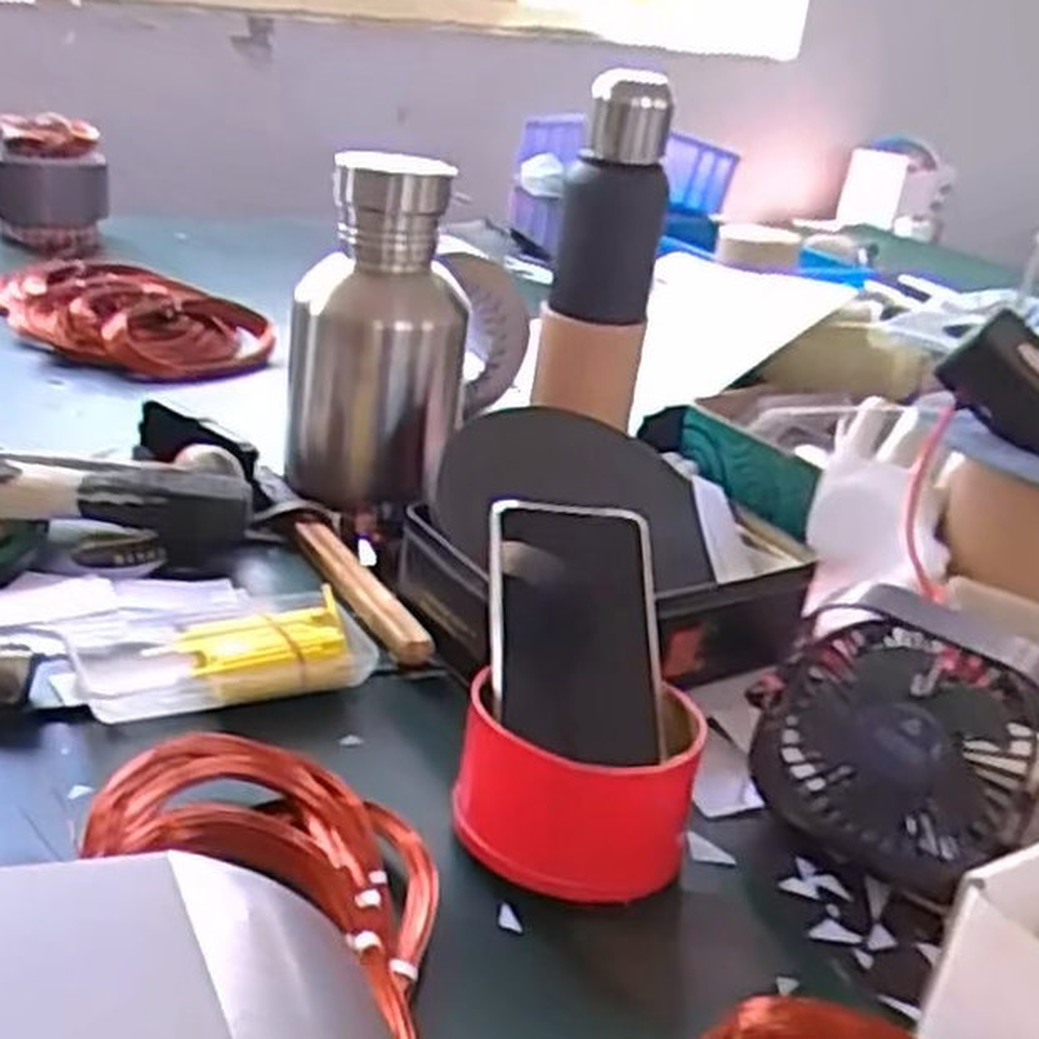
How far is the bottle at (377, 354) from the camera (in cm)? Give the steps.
Endpoints: (388, 152), (359, 514)
Real span ≈ 23.8 cm
Span in pixels = √((388 - 359)² + (514 - 152)²) = 363 px
Focal length ≈ 1190 px
Depth = focal length × real span / span in pixels = 1190 × 23.8 / 363 = 78.0 cm
